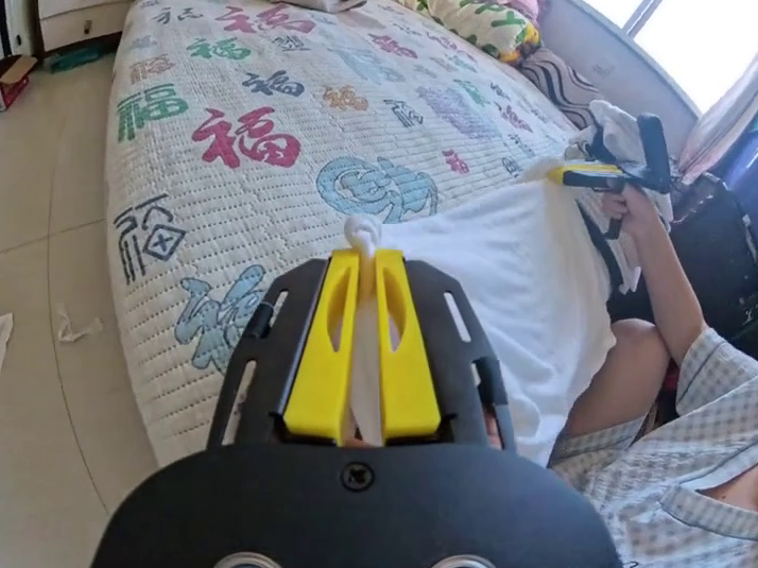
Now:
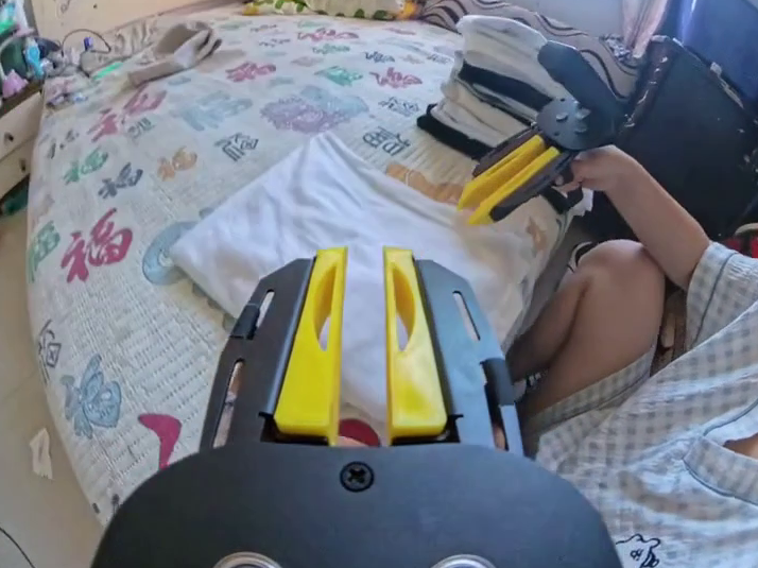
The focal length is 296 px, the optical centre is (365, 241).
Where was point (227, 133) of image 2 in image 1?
[391, 95]
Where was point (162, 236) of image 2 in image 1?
[338, 163]
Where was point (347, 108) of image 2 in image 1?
[487, 127]
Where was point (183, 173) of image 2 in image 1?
[354, 111]
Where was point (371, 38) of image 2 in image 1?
[487, 69]
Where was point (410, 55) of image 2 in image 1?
[519, 101]
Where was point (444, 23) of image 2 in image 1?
[537, 82]
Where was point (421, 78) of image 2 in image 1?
[531, 127]
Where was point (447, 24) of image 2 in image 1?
[540, 85]
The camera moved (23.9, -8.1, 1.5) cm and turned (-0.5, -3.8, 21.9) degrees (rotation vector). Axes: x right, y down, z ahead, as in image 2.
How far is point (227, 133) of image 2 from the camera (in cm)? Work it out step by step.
Match in image 1: (391, 95)
Lens distortion: too large to triangulate
Estimated depth ≈ 50.9 cm
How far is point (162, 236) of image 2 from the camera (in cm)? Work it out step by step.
Match in image 1: (338, 163)
Lens distortion: too large to triangulate
Estimated depth ≈ 35.9 cm
